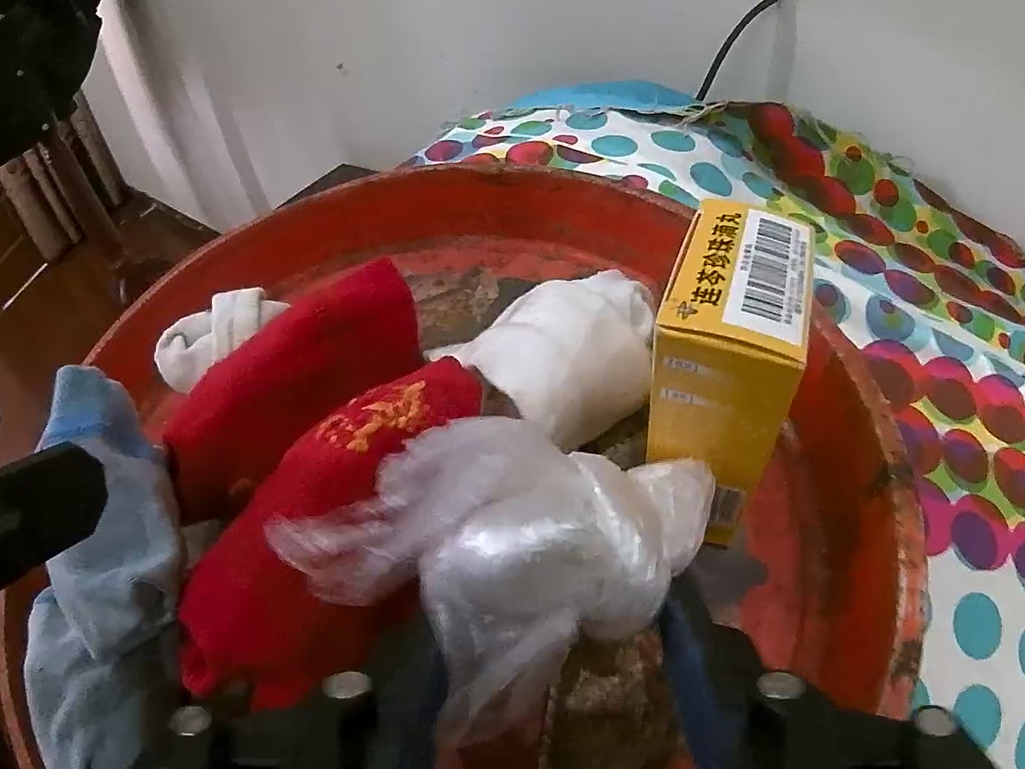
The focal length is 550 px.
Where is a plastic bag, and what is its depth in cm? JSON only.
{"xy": [530, 545], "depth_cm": 9.1}
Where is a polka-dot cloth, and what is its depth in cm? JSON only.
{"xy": [974, 329], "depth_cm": 20.9}
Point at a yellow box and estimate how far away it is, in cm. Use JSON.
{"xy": [732, 317], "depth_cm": 9.9}
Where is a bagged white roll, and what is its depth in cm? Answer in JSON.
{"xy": [570, 349], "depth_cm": 15.1}
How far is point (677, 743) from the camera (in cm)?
13.3
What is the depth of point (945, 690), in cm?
13.2
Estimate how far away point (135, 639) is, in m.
0.106
